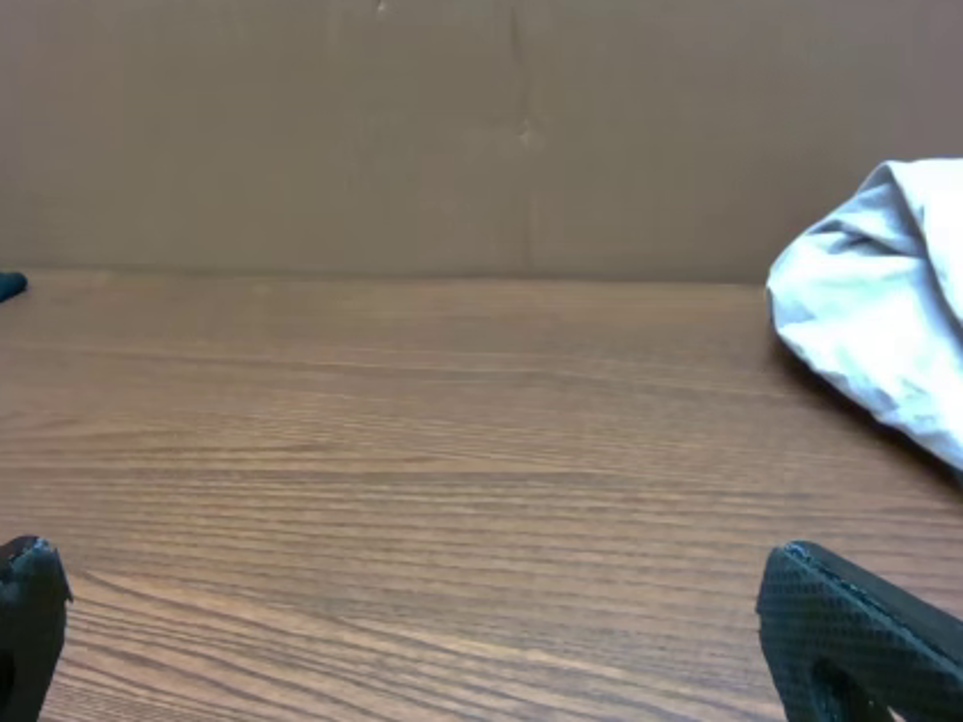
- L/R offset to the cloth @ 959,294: right by 26.9 centimetres
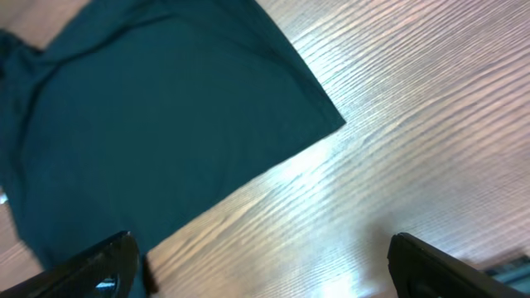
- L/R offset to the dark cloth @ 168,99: left by 15.4 centimetres
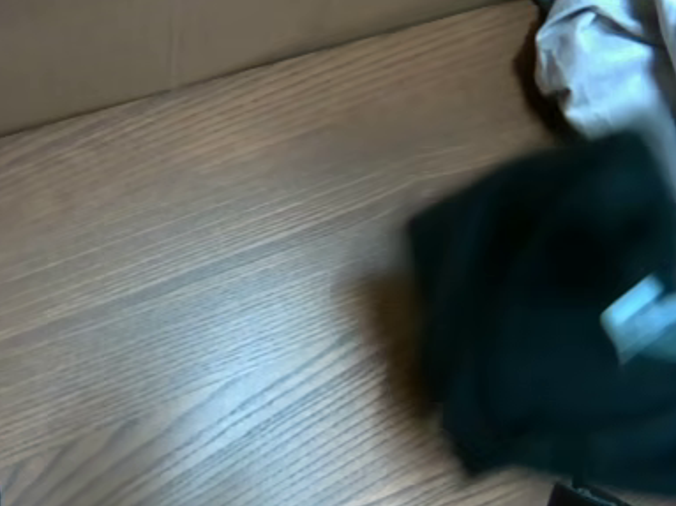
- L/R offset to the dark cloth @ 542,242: right by 14.1 centimetres
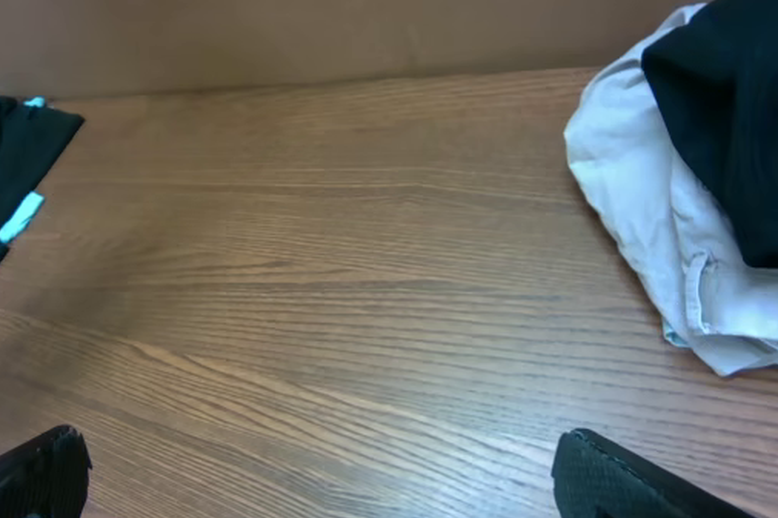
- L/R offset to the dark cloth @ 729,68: right by 23.5 centimetres
